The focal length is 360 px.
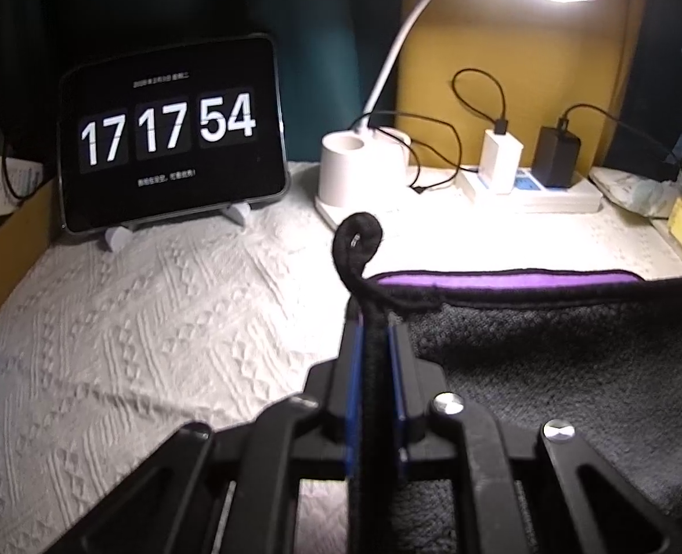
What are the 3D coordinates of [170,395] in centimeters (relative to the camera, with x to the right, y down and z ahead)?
(-10.9, 7.6, 19.9)

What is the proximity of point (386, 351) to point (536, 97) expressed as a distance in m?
0.380

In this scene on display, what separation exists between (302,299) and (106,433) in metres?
0.173

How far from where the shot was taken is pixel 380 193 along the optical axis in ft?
1.139

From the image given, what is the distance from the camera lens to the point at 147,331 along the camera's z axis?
0.236 m

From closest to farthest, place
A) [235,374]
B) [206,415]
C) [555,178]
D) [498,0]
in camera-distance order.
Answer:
[206,415]
[235,374]
[498,0]
[555,178]

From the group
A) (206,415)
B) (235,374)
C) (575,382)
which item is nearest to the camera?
(575,382)

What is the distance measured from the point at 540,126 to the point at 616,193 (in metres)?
0.131

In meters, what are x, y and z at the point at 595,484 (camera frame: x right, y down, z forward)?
(0.048, 0.043, 0.048)

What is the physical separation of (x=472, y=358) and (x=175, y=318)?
0.210 meters

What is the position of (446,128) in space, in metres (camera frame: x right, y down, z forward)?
(0.125, -0.177, 0.385)

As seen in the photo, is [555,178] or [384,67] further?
[555,178]

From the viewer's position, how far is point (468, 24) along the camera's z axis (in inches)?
11.36

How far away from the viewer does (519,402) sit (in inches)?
4.48

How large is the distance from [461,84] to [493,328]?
327mm

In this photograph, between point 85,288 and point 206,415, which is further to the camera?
point 85,288

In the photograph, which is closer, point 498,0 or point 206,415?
point 206,415

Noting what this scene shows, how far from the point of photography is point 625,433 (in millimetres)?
98

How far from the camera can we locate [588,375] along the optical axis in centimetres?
11.6

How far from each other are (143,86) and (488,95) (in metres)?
0.382

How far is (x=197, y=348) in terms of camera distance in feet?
0.751

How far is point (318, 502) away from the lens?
0.158 m

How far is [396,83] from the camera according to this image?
363 mm
